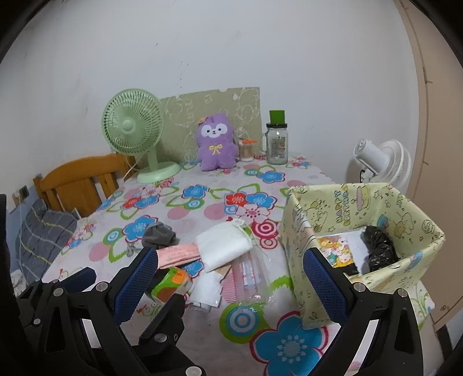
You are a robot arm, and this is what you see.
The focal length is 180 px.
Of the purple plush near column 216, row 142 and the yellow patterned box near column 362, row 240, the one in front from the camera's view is the yellow patterned box.
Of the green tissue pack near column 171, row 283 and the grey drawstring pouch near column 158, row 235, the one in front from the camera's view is the green tissue pack.
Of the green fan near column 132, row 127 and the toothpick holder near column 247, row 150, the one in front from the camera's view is the green fan.
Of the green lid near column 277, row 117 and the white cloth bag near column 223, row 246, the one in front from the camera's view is the white cloth bag.
